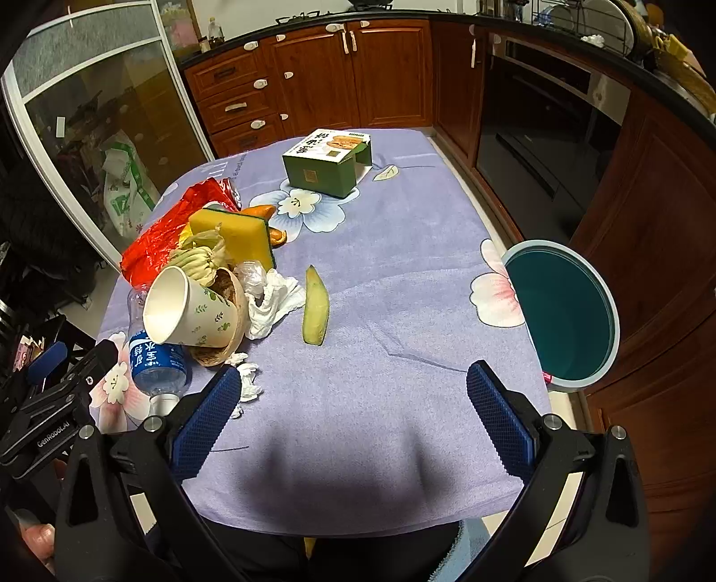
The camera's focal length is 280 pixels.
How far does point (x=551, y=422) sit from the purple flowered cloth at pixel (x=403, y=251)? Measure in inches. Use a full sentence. As the crow flies, the purple flowered cloth at pixel (x=403, y=251) to point (x=551, y=422) is 10.2 in.
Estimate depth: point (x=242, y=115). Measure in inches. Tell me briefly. Measured from the camera, point (x=242, y=115) is 44.8 in away.
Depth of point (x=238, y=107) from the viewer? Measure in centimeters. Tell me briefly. The range from the camera to point (x=238, y=107) is 109.4 cm.
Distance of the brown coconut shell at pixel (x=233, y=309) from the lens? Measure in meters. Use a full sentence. The z-distance from the camera to the brown coconut shell at pixel (x=233, y=309) is 0.245 m.
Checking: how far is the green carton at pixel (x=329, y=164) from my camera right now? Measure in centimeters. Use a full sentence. Looking through the camera, the green carton at pixel (x=329, y=164) is about 32.8 cm away.
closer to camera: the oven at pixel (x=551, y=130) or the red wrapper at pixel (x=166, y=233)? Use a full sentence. Of the red wrapper at pixel (x=166, y=233) and the oven at pixel (x=551, y=130), the one nearer the lens is the red wrapper.
